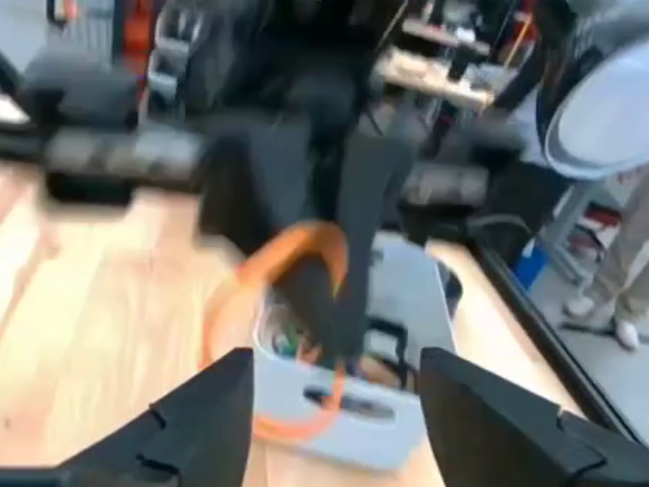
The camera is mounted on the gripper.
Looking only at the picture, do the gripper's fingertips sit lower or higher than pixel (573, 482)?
Higher
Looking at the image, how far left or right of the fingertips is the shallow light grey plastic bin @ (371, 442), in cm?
4.3 centimetres to the right
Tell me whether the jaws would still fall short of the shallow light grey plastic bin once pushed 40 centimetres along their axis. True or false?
False
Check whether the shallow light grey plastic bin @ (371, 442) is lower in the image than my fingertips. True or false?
True
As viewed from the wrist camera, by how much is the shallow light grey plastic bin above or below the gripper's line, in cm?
15.3 centimetres down
